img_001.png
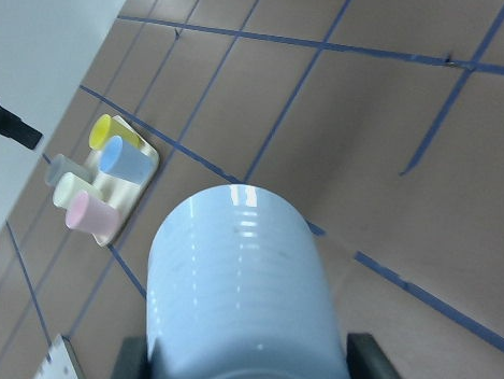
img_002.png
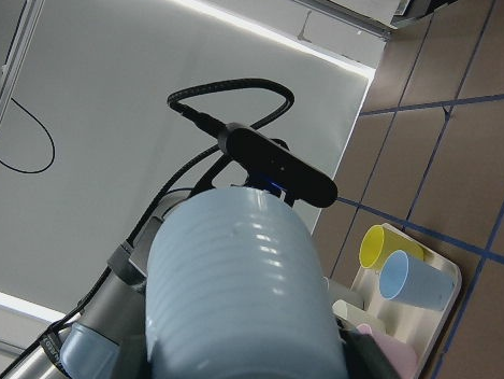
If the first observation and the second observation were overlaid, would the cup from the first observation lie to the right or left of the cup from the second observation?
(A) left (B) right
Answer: A
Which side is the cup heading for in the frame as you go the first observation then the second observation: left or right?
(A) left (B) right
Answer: B
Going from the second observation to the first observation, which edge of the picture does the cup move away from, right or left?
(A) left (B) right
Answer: B
